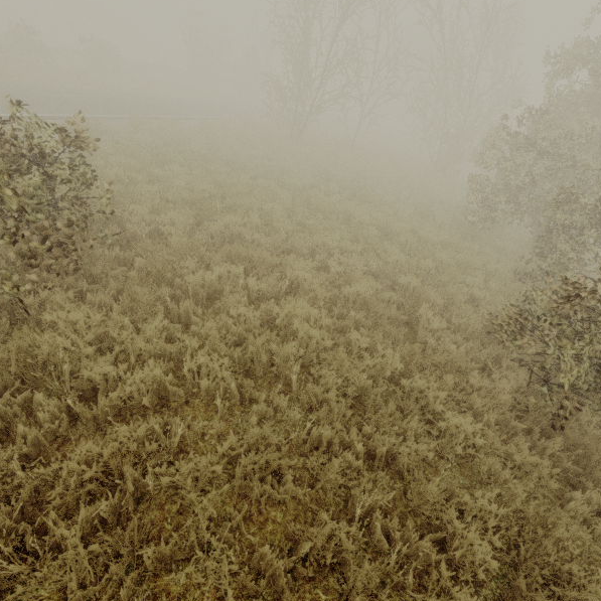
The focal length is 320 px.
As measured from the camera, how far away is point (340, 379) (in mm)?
4074

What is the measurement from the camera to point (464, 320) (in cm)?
599

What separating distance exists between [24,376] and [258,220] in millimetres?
5310

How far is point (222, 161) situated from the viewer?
40.2 feet

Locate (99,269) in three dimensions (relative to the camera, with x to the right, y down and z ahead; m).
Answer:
(-3.33, -0.51, 5.33)

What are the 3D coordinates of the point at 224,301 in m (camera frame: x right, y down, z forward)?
(-1.25, 0.02, 5.34)

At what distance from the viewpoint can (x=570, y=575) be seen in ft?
9.90

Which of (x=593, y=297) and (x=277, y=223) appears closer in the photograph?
(x=593, y=297)

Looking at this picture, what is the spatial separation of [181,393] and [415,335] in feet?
14.0

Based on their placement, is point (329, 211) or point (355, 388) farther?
point (329, 211)

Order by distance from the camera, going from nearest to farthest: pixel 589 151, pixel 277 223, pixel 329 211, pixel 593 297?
pixel 593 297 < pixel 277 223 < pixel 329 211 < pixel 589 151

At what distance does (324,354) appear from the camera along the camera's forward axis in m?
4.56

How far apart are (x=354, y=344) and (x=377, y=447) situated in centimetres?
184

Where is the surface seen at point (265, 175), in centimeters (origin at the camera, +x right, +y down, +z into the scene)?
(-134, -474, 1236)

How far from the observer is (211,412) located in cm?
384

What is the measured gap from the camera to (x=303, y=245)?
731cm

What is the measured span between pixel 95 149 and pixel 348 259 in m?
5.19

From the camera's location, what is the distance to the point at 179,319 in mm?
4898

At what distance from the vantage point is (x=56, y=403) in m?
3.23

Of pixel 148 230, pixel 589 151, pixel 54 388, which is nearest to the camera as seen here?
pixel 54 388

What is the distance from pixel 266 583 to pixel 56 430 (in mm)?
2474
